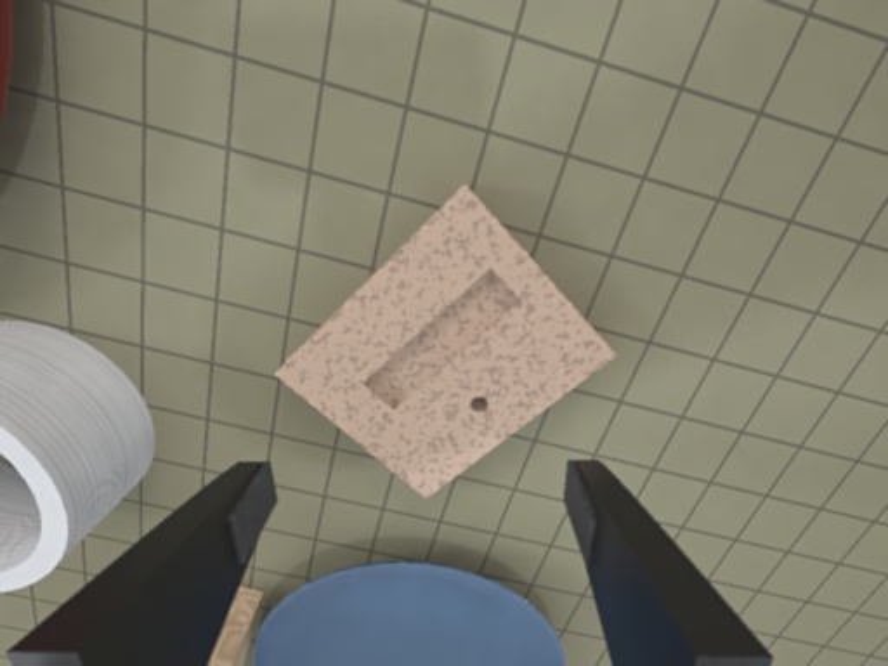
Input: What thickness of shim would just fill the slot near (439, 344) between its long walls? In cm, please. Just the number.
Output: 1.7
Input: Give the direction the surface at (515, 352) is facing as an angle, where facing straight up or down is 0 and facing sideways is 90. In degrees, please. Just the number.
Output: 0
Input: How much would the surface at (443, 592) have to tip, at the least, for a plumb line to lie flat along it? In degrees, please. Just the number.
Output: 90
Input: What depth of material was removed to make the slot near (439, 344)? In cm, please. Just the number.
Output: 0.4
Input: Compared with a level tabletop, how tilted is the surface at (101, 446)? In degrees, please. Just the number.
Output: 90
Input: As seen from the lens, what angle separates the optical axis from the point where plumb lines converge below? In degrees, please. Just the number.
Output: 22
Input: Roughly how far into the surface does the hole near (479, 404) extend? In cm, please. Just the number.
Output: 0.8
